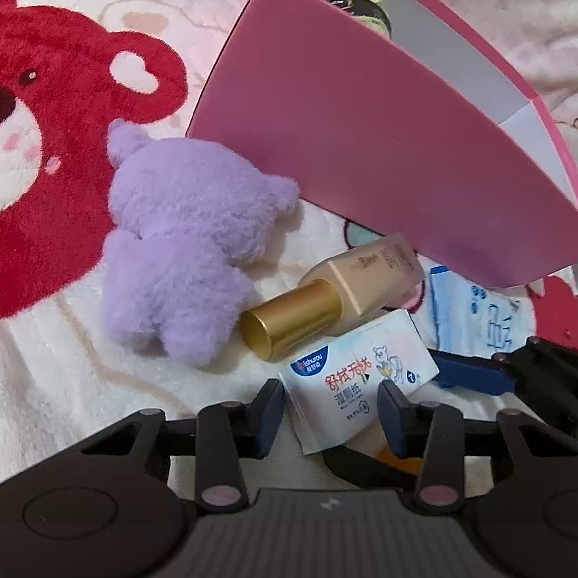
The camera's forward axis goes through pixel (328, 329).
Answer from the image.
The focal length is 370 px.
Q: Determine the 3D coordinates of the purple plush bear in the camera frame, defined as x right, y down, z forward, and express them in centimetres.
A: (-5.2, -3.5, 13.5)
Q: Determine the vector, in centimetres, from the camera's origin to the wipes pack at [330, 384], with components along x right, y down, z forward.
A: (0.1, 3.5, 15.8)
